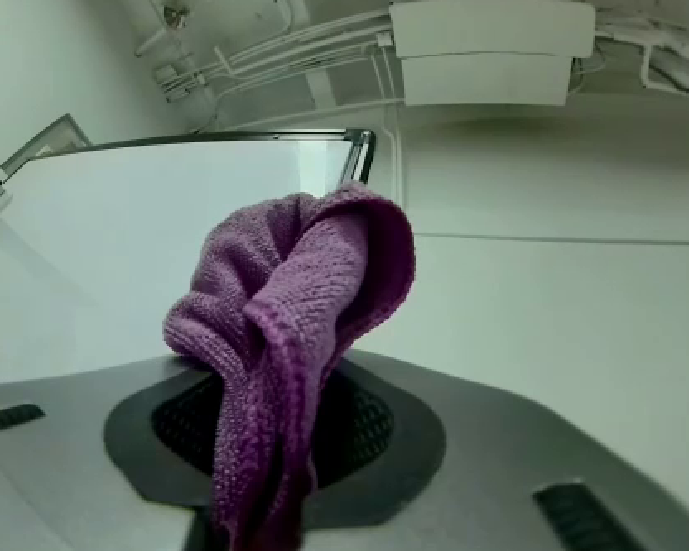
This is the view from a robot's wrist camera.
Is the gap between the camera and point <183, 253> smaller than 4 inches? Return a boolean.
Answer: false
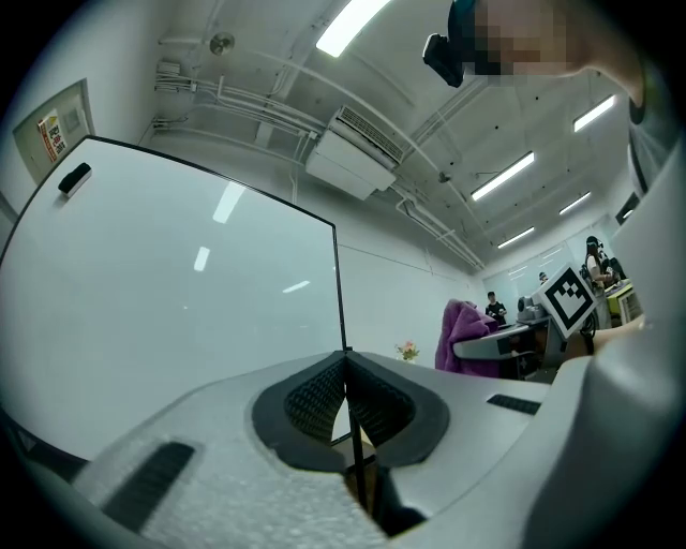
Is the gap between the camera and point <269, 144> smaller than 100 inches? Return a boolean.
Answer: true
